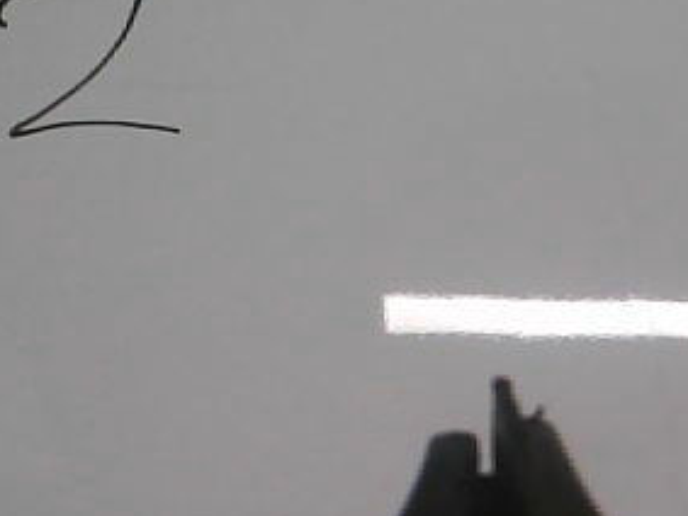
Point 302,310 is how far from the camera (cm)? Point 302,310 sits about 38.6 centimetres away.
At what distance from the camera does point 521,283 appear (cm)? Roughly 37.9 centimetres from the viewpoint.
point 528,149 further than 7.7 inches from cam yes
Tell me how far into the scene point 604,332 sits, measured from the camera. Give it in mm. Depth: 374 millimetres.
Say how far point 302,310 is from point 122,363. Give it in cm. I'd say 5.8 centimetres.
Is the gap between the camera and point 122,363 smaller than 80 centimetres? yes
